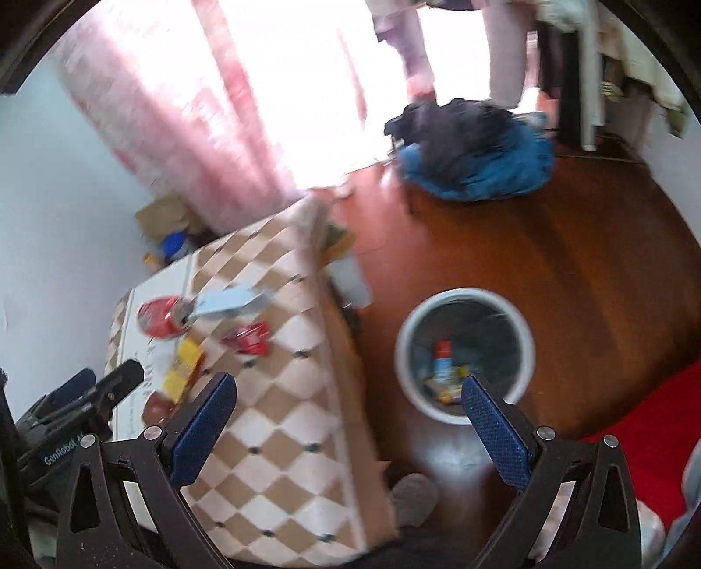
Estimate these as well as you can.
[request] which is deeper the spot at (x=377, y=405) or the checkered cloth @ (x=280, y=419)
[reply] Of the spot at (x=377, y=405) and the checkered cloth @ (x=280, y=419), the more distant from the viewpoint is the spot at (x=377, y=405).
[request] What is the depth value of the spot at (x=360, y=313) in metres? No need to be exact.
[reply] From where the picture was taken, the spot at (x=360, y=313) is about 0.83 m away.
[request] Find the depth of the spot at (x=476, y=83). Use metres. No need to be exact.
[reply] The distance from the camera to the spot at (x=476, y=83) is 0.73 m.
